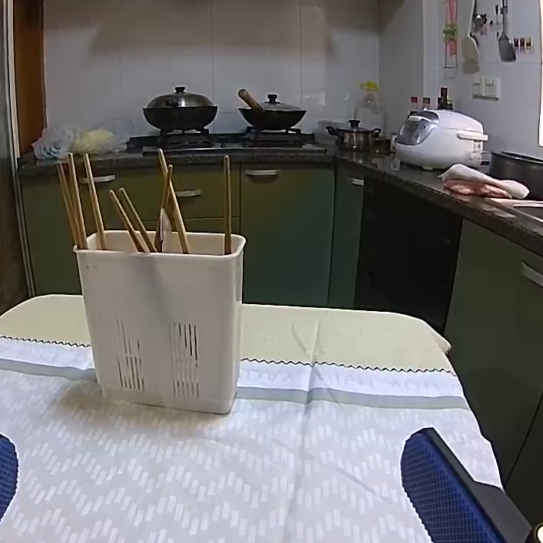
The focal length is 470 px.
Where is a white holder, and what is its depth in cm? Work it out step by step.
Location: (164, 324)
Opposite edges: (87, 317), (240, 324)
Size in the image = √((240 − 87)² + (324 − 317)²) = 153 px
Real size ≈ 13.7 cm
Distance = focal length × real size ÷ size in the image = 470 × 13.7 ÷ 153 = 42.1 cm
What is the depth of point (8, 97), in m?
1.617
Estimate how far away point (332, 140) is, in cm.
209.5
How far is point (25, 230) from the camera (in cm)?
181.2
